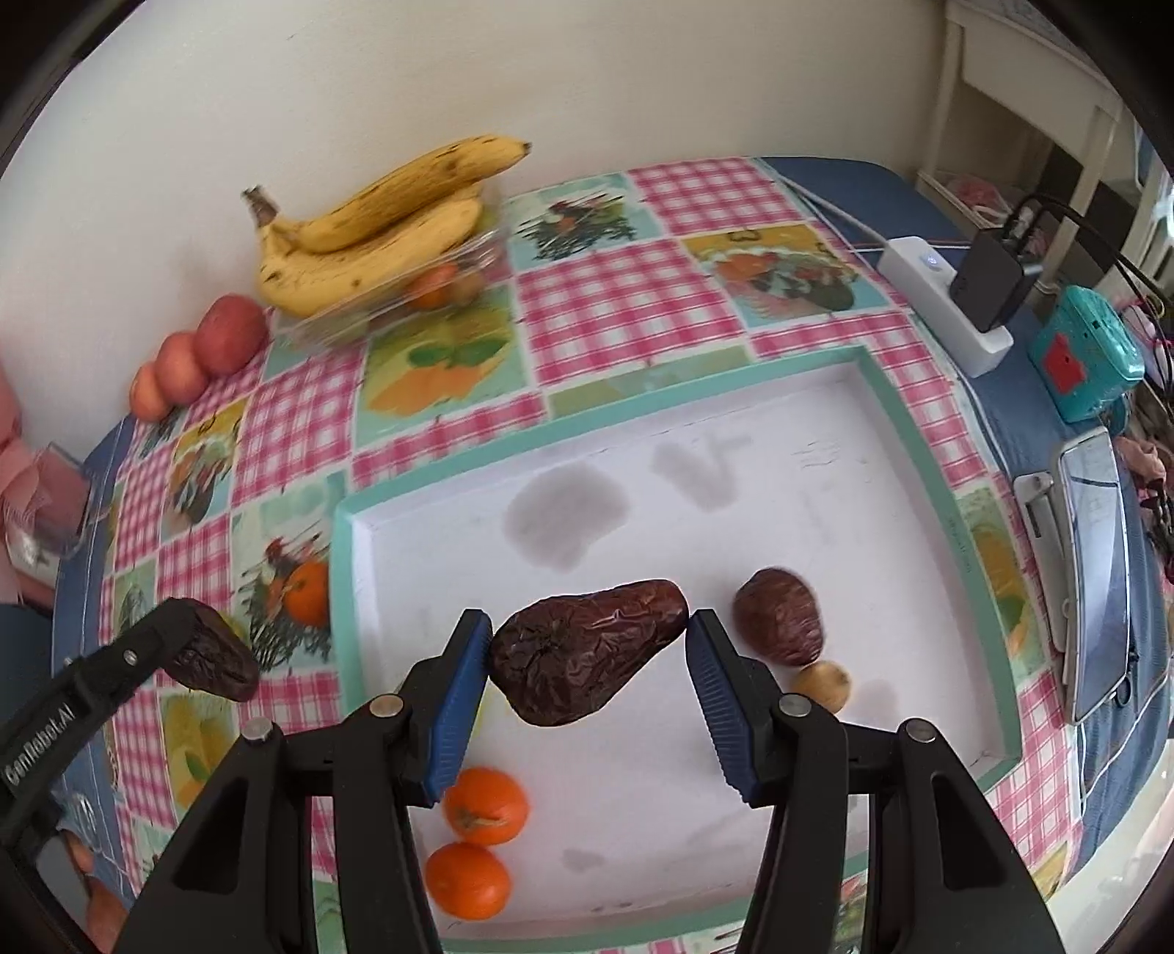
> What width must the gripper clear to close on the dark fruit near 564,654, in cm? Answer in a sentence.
For the dark fruit near 564,654, the width is 2.8 centimetres.
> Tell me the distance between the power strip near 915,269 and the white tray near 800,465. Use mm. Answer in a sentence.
In the real scene, the power strip near 915,269 and the white tray near 800,465 are separated by 188 millimetres, point to point.
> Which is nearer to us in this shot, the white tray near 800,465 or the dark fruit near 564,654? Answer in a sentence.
Of the white tray near 800,465 and the dark fruit near 564,654, the one in front from the camera's view is the dark fruit.
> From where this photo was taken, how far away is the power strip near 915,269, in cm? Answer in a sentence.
The range from the camera to the power strip near 915,269 is 21.5 centimetres.
